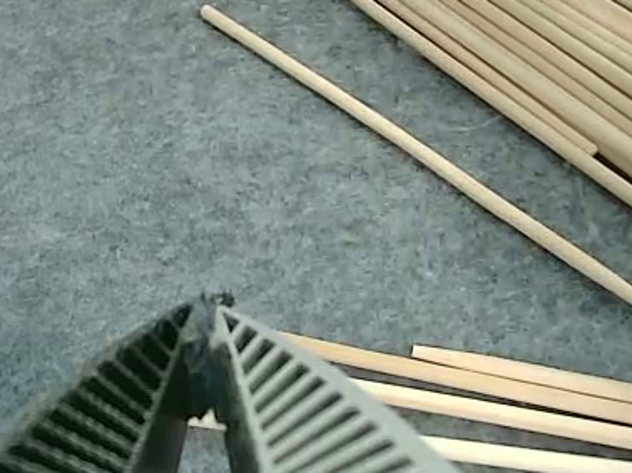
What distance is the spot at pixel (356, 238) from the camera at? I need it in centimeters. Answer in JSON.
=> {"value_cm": 25.1}
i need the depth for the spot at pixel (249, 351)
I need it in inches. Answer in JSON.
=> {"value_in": 4.6}
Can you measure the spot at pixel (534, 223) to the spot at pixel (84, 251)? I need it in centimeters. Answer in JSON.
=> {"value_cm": 14.6}
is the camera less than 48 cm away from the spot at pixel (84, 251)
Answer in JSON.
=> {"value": true}
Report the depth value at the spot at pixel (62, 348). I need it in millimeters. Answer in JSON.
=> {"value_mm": 228}
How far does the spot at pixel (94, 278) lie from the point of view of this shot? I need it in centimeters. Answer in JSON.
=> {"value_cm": 24.1}
